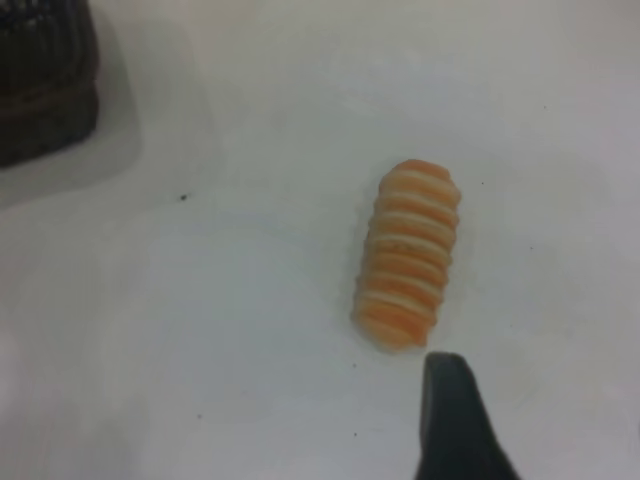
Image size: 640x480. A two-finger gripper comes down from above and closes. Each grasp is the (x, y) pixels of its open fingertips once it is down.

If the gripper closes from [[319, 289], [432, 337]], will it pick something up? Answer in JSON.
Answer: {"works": false, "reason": "off_balance"}

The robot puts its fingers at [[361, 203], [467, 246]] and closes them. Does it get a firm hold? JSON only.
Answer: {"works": true}

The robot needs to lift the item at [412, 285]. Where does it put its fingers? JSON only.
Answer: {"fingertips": [[351, 242], [464, 268]]}

